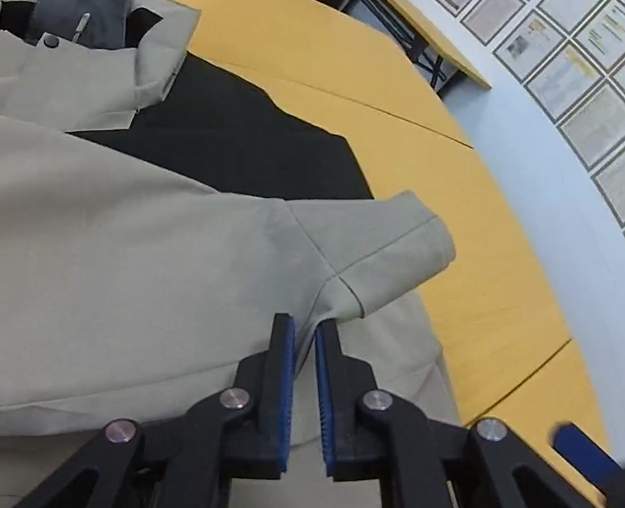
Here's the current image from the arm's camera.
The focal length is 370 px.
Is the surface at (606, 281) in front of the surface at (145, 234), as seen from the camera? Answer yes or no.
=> No.
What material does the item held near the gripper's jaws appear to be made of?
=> It appears to be made of woven fabric.
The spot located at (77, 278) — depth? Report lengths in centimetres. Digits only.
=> 14.3
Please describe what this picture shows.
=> The picture shows a dark gripper with blue-lined jaws at a beige garment, which lies with black fabric on a yellow tabletop, while framed documents hang on a pale wall in the background.
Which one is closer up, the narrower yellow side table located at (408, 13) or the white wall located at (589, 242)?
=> white wall
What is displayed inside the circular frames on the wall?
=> The frames on the wall are rectangular rather than circular, and they hold what appear to be printed documents.
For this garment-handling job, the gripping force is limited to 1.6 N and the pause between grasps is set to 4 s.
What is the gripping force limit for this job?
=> The gripping force limit is 1.6 N.
